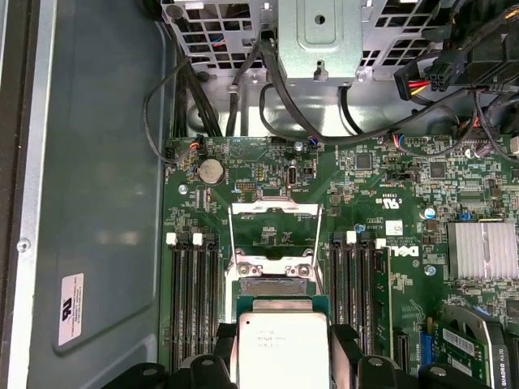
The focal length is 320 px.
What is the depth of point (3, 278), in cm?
11.1
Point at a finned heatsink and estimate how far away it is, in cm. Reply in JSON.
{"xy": [482, 247], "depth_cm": 23.7}
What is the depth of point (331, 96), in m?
0.279
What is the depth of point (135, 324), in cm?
21.8
